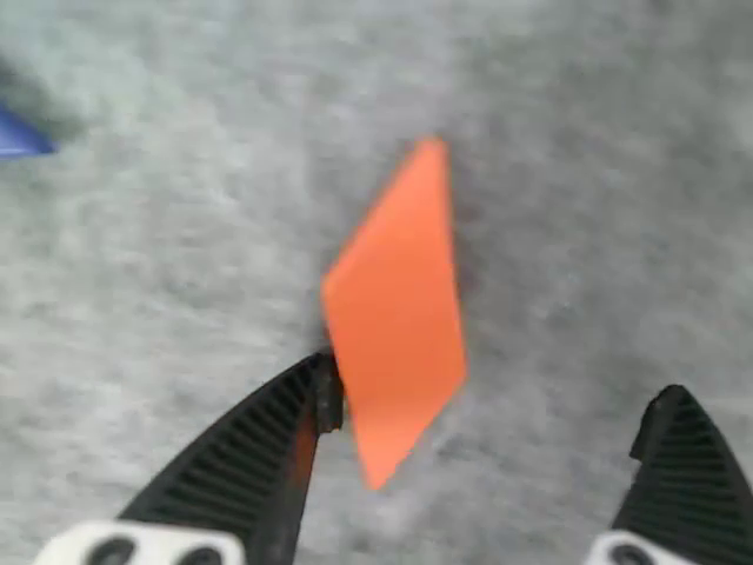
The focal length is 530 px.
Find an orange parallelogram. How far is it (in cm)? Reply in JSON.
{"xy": [398, 316], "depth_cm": 11.0}
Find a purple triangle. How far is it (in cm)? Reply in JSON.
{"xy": [18, 135], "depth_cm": 9.6}
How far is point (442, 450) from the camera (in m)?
0.125
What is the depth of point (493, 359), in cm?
11.5
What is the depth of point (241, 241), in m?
0.108
